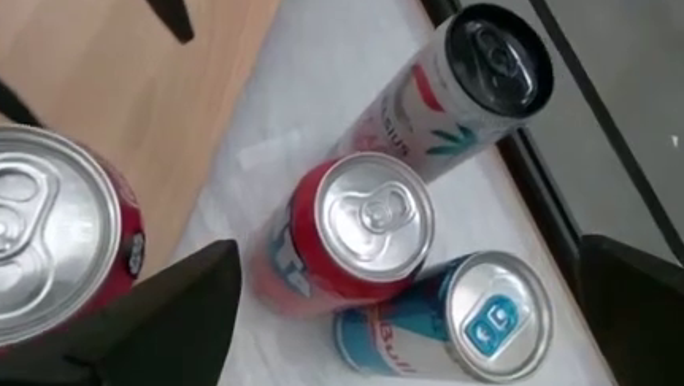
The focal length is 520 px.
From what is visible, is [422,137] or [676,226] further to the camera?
[676,226]

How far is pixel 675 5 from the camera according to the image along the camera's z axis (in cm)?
214.3

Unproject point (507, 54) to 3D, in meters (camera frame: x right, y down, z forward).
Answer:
(0.071, -0.059, 0.218)

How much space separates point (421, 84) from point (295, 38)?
0.173 m

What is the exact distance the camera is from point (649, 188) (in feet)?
5.728

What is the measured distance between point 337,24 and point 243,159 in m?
0.133

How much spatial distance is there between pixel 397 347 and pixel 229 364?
0.108 m

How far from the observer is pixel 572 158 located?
1657mm

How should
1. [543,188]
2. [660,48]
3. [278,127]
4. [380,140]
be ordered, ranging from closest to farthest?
[380,140], [278,127], [543,188], [660,48]

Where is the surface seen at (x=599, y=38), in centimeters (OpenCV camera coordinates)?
(96.9, -58.0, 189.0)

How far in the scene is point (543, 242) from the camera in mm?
392

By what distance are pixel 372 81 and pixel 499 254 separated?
0.205 m

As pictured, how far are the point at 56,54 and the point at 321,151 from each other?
16.2 cm

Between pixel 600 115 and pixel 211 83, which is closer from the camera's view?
pixel 211 83

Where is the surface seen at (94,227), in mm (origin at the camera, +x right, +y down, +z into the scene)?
(-60, 8, 128)

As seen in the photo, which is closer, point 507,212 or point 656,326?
point 656,326

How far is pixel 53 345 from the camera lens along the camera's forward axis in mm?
63

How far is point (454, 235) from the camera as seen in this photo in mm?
366

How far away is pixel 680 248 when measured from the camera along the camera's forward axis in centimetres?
170.6

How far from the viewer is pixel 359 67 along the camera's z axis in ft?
1.248

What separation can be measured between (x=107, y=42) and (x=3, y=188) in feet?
0.575

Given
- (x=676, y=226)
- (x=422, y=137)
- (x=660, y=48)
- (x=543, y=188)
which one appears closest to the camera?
(x=422, y=137)

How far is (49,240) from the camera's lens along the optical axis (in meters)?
0.125
